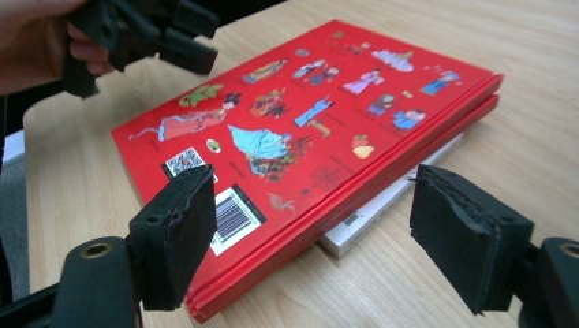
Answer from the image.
How far back from the lens is the surface at (336, 141), in meters?
0.188 m
I'd like the distance from the camera to the surface at (507, 231). Measure in meters.
0.063 m
Depth ordering question: the white block at (383, 205) in front of the surface at (384, 84) relative to the camera?
yes
Which object has the greater depth, the surface at (333, 123) or the surface at (53, 25)?
the surface at (53, 25)
I'm trying to tell which is farther from the camera, the surface at (548, 81) or the surface at (400, 193).
the surface at (548, 81)
In the actual world, the white block at (383, 205) is how far from the surface at (333, 123), in meters?
0.062 m
